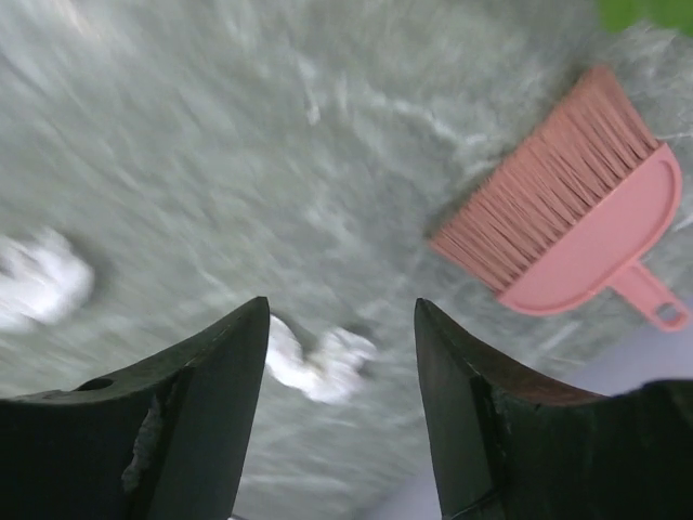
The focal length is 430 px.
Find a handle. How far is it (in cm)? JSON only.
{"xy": [636, 284], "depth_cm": 27.0}
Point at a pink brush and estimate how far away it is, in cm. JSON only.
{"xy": [559, 228], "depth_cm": 23.8}
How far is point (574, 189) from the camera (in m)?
0.226
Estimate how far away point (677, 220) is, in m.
0.255
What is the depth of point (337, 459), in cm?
33.2
